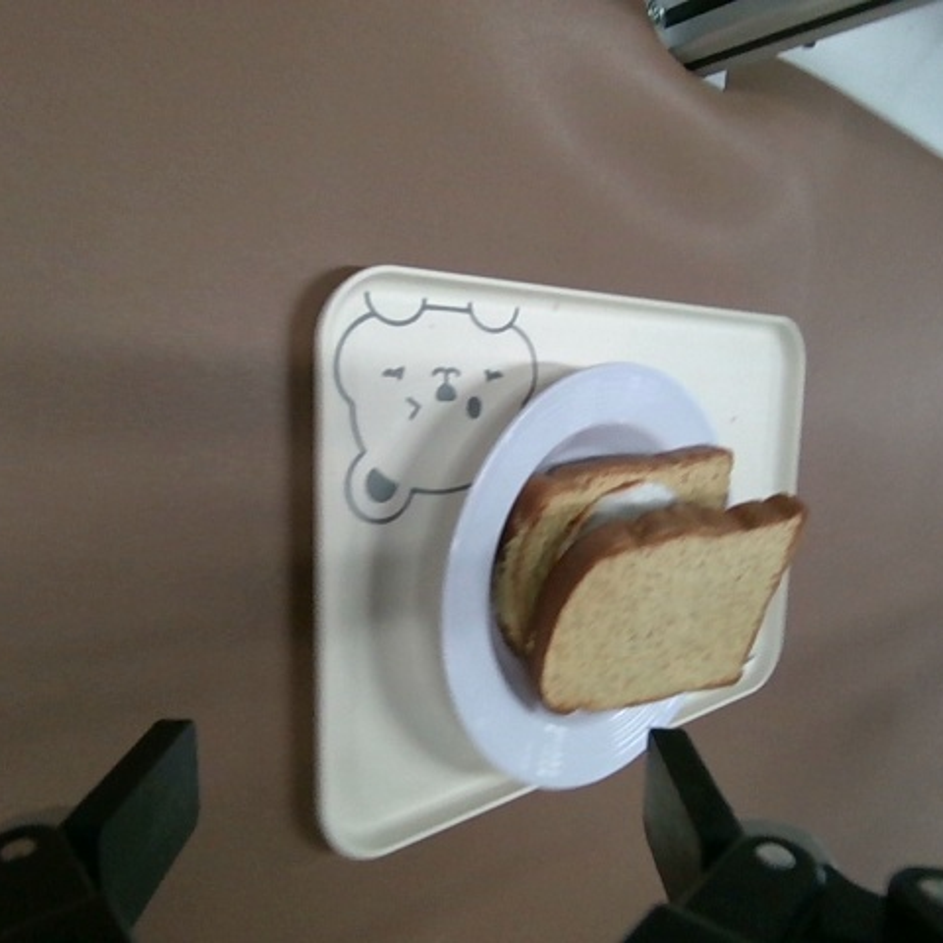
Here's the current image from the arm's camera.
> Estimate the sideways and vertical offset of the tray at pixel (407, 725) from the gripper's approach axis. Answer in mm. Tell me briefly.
It's 21 mm to the left and 74 mm down.
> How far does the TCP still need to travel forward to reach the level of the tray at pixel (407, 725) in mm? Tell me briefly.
About 198 mm along the axis.
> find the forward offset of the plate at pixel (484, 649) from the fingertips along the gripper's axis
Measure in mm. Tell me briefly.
Still 190 mm.
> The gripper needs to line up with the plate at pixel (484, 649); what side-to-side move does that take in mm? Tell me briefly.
Approximately 16 mm to the right.
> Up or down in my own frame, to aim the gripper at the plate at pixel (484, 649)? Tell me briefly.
You'd move down.
